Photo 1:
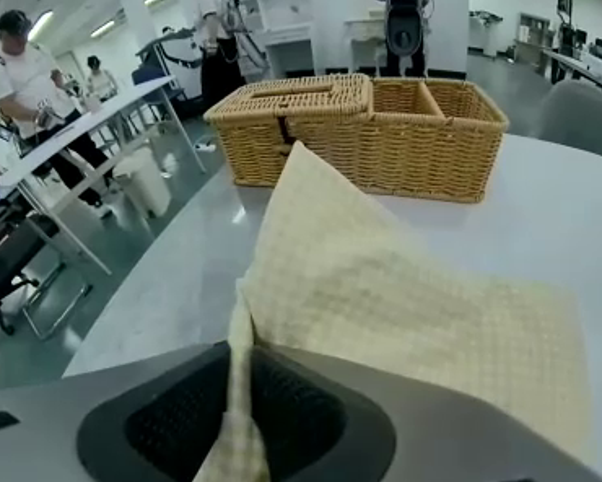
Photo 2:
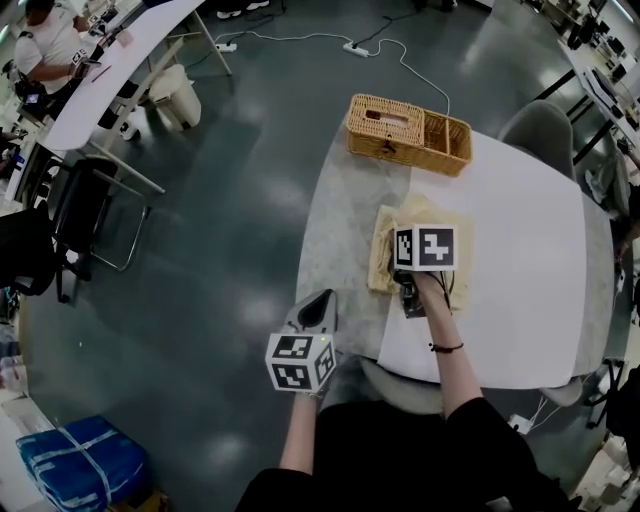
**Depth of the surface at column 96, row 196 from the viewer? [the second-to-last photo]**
About 151.9 centimetres.

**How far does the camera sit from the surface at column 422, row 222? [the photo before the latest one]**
About 24.0 centimetres from the camera.

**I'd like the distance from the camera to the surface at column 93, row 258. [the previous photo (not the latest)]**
Around 103.5 centimetres.

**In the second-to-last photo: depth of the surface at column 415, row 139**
Somewhere near 21.4 centimetres.

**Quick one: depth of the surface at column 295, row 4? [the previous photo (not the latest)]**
Looks like 233.8 centimetres.

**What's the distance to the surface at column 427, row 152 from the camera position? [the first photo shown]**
I'd estimate 22.1 centimetres.

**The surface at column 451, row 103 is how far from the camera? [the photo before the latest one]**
The camera is 27.2 centimetres from the surface at column 451, row 103.

